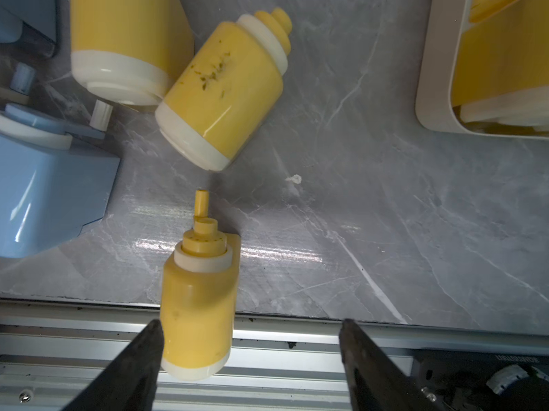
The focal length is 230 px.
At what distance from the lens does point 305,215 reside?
21.3cm

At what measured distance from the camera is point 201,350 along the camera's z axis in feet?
0.419

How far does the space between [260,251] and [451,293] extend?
19.0cm

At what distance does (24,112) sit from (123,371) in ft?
0.451

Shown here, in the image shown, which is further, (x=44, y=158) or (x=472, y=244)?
(x=472, y=244)

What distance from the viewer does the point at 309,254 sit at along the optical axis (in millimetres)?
219

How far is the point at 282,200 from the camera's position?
208 mm

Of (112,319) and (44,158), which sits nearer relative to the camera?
(44,158)

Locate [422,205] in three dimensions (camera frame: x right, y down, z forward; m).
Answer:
(0.134, 0.000, 0.225)

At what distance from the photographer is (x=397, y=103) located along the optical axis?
0.679 ft

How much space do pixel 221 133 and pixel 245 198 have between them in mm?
95

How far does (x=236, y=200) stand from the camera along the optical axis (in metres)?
0.203

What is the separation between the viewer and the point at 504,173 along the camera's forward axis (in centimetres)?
23.0

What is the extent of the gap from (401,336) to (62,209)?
1.002 feet

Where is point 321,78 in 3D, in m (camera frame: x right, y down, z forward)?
(0.038, -0.099, 0.195)

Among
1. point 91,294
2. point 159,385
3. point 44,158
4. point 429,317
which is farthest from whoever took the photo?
point 429,317

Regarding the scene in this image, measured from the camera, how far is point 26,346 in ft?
0.659
